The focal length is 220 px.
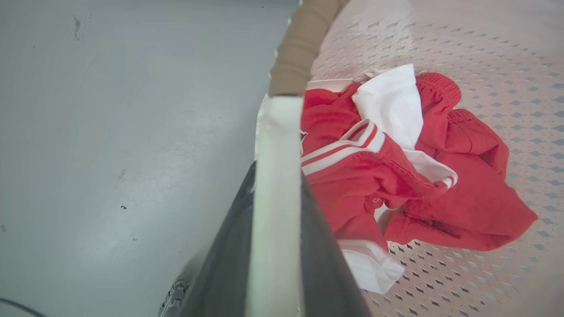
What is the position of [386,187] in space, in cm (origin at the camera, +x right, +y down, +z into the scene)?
(9.7, 3.3, 19.8)

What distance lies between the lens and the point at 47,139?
0.386 meters

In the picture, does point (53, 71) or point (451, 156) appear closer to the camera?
point (451, 156)

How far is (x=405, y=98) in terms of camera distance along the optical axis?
21.5cm

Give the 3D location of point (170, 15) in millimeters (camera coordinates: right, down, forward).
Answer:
(-212, -262, 405)

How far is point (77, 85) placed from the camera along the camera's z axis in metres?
0.390

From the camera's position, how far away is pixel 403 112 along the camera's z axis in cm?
21.6

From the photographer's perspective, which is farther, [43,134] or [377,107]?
[43,134]

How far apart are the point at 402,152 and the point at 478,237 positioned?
0.444ft

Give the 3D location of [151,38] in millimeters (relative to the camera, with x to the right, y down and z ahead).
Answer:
(-246, -215, 403)

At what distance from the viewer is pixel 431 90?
0.226m

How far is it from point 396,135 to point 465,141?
0.084 meters

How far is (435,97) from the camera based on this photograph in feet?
0.739

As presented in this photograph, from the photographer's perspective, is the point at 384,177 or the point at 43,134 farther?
the point at 43,134

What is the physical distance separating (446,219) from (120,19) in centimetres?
59.8

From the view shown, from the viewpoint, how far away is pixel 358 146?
17.9 cm

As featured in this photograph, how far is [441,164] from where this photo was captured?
0.204 m

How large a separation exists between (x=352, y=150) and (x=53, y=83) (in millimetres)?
542

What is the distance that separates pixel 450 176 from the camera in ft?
0.654

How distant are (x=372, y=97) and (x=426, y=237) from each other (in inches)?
6.61

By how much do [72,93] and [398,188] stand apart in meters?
0.557
